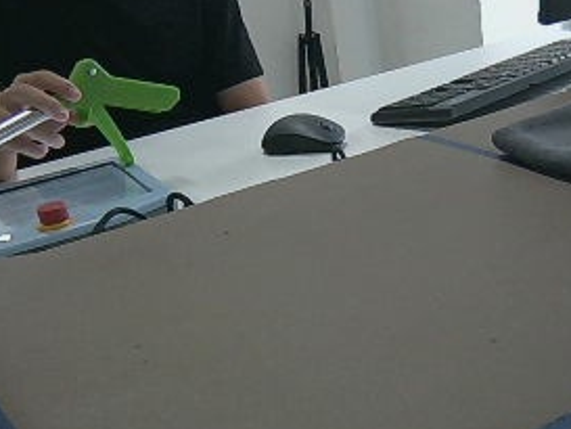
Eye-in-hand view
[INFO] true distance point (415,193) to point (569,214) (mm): 118
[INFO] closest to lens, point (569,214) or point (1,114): point (569,214)
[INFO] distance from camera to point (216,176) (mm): 1181
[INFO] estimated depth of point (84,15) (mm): 1521
